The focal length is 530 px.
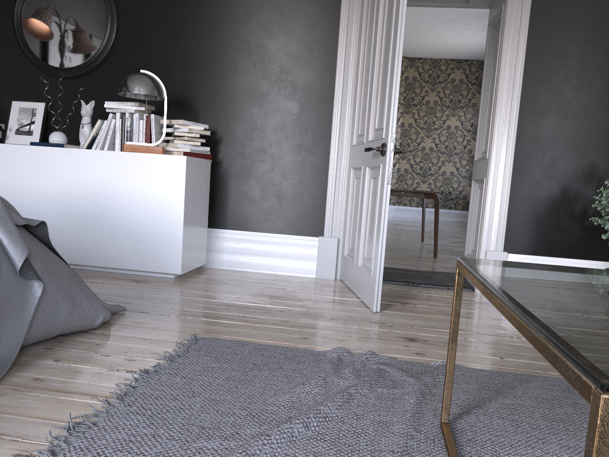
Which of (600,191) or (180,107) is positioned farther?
(180,107)

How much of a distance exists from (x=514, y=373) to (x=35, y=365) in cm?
196

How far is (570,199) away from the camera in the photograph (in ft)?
13.0

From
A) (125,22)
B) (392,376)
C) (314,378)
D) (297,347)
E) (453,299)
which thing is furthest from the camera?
(125,22)

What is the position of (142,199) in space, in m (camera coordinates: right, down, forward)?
(-1.15, -0.28, 3.75)

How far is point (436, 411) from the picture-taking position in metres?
1.83

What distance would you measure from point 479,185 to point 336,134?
139cm

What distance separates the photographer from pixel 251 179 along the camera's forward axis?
4.29 m

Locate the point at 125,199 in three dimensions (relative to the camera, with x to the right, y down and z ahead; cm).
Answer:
(-128, -28, 376)

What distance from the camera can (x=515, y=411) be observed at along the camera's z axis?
6.17 feet

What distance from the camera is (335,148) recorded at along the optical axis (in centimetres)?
415

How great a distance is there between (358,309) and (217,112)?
6.70 feet

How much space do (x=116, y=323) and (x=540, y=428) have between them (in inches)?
76.3

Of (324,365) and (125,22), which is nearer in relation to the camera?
(324,365)

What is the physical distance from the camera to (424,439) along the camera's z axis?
1.62 m

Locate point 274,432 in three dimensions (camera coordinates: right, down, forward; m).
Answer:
(-0.09, 0.57, 1.54)

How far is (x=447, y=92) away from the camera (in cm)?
1264

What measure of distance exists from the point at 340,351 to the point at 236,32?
2920 mm

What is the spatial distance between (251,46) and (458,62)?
967 cm

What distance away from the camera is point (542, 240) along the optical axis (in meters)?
4.03

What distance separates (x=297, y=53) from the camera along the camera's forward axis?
415 centimetres

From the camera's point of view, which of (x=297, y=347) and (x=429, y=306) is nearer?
(x=297, y=347)

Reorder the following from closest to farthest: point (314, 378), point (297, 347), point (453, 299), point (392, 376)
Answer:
point (453, 299)
point (314, 378)
point (392, 376)
point (297, 347)
